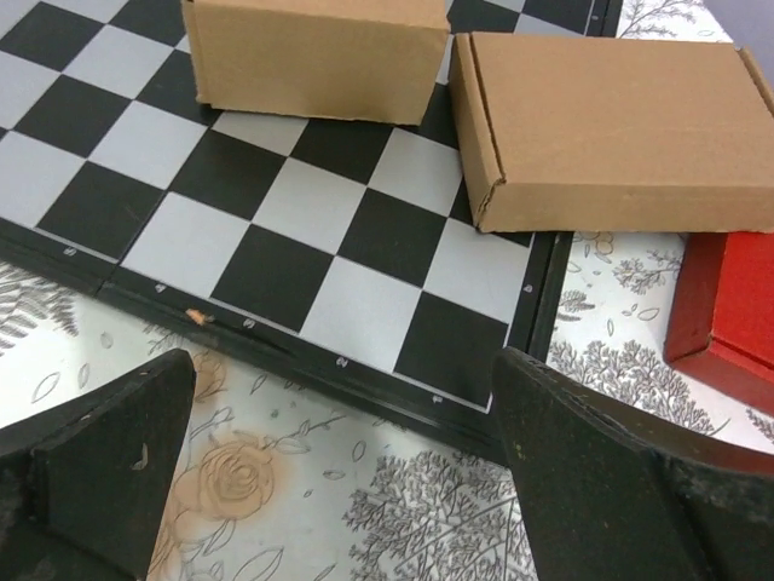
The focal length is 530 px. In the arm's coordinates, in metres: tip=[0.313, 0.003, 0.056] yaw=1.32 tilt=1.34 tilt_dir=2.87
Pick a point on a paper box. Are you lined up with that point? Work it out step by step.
Paper box: at (760, 317)
Going straight down, the gripper lands at: (333, 393)
Offset right in the picture ≈ 0.168 m
Offset up in the picture ≈ 0.033 m
Picture right, in the arm's axes = (cos(yaw), sin(yaw)) = (cos(1.32), sin(1.32)) = (0.248, 0.969)
Picture up, in the arm's axes = (-sin(yaw), cos(yaw)) = (-0.969, 0.248)
Move = offset right × picture right + offset up × picture up = 0.168 × (0.248, 0.969) + 0.033 × (-0.969, 0.248) = (0.010, 0.171) m
New position = tip + move = (0.313, 0.003) + (0.010, 0.171) = (0.323, 0.174) m
Length of the move = √(0.010² + 0.171²) = 0.171 m
Lined up (within 0.02 m)? 0.171 ≥ 0.02, so no
